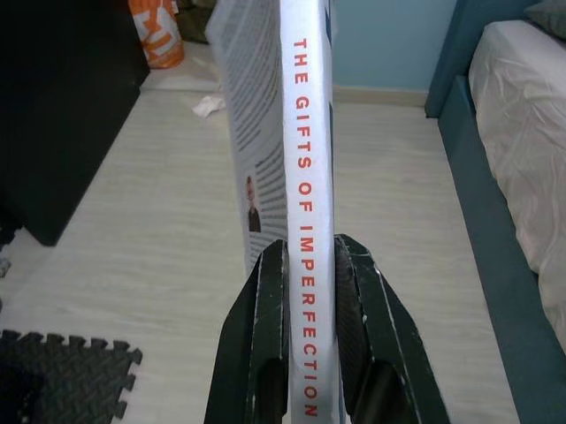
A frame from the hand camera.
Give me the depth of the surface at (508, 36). 94.4 centimetres
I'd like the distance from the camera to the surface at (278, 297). 7.5 centimetres
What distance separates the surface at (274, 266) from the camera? 8.5 centimetres
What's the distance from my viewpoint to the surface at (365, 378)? 6.8 centimetres
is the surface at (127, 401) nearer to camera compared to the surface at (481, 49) yes
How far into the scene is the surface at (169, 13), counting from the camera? 144.8 centimetres
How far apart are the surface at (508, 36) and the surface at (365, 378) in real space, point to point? 115.0 centimetres
